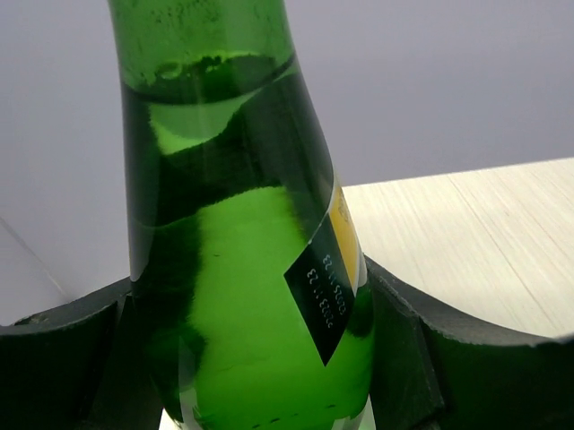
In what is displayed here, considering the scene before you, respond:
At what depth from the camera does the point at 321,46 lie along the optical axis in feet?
1.076

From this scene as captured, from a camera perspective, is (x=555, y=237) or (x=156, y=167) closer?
(x=156, y=167)

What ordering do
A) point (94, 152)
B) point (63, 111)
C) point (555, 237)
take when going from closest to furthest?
point (555, 237) → point (63, 111) → point (94, 152)

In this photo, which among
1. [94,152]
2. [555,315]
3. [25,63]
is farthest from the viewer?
[94,152]

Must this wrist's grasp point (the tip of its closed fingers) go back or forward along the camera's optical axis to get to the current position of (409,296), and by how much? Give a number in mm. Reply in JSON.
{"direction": "back", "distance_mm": 51}

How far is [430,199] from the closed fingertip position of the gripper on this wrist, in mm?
158

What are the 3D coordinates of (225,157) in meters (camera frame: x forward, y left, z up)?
(0.068, 0.012, 0.012)

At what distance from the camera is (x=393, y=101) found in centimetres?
36.4

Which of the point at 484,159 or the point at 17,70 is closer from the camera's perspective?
the point at 17,70

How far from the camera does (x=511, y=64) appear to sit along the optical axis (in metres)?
0.332

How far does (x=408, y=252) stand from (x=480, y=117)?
0.235 m

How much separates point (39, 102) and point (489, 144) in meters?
0.502

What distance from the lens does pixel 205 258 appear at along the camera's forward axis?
72 mm

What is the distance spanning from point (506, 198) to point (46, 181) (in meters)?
0.520

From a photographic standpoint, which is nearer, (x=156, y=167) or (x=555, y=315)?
(x=156, y=167)

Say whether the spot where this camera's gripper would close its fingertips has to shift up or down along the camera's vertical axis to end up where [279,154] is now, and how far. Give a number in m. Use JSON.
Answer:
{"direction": "up", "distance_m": 0.031}

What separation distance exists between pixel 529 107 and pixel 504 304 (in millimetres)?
269

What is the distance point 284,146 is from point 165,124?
0.078ft

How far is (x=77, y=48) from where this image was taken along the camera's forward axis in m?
0.338

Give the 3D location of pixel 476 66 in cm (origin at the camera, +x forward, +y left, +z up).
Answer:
(33.5, -18.4, 14.5)

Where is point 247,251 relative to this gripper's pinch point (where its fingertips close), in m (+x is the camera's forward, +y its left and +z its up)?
(-0.077, 0.002, 0.011)

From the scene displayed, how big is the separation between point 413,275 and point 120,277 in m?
0.535

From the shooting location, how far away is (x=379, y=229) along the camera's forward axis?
240mm

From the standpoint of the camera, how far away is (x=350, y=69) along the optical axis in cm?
34.2

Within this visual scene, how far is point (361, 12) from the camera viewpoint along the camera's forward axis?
0.307 m

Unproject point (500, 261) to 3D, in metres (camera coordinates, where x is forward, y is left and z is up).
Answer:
(0.212, -0.131, -0.027)

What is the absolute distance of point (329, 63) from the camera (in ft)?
1.112
